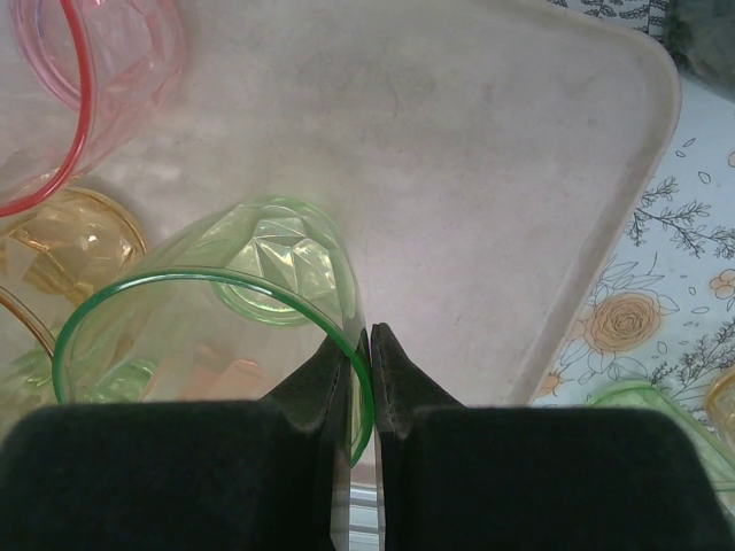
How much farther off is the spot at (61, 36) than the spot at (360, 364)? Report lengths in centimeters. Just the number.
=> 6
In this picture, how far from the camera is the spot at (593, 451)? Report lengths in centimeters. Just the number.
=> 3
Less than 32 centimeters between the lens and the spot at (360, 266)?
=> Yes
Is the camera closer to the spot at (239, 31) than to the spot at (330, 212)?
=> Yes
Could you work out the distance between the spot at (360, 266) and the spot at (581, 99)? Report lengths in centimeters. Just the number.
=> 12
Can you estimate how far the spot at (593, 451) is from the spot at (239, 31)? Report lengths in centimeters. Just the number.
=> 19
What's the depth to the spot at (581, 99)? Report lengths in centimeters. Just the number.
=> 19
